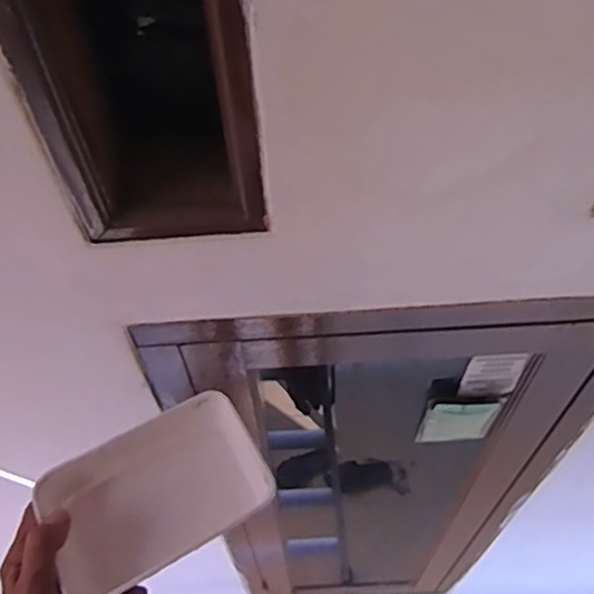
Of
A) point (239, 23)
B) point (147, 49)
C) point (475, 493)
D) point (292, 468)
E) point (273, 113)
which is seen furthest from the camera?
point (292, 468)

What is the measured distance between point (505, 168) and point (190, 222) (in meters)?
0.268

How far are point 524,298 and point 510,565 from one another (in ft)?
6.202

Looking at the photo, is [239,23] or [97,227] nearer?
[239,23]

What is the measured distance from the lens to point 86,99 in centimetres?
50.8

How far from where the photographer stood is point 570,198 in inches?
21.43

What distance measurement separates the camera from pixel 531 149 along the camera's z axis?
50.6cm

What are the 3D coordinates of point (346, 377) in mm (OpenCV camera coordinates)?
(211, 347, 2800)

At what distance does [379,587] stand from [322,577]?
0.405 meters

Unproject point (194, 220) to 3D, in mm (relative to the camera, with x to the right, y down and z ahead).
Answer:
(-90, -67, 566)

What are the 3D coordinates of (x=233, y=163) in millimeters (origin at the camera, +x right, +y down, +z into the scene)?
(-50, -106, 511)

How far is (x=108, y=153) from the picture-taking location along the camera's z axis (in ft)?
1.780

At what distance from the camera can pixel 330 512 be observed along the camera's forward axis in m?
2.170

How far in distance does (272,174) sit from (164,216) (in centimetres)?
11.2

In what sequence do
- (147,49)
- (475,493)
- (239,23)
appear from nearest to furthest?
(239,23) → (147,49) → (475,493)

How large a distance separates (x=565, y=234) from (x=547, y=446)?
515mm

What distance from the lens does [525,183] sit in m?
0.532

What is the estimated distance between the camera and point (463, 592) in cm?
234.7

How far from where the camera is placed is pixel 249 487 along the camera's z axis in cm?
50.3

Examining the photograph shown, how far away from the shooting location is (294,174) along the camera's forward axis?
51.4cm

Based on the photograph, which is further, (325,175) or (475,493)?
(475,493)

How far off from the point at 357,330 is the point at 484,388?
0.262 metres

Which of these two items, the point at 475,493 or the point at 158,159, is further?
the point at 475,493
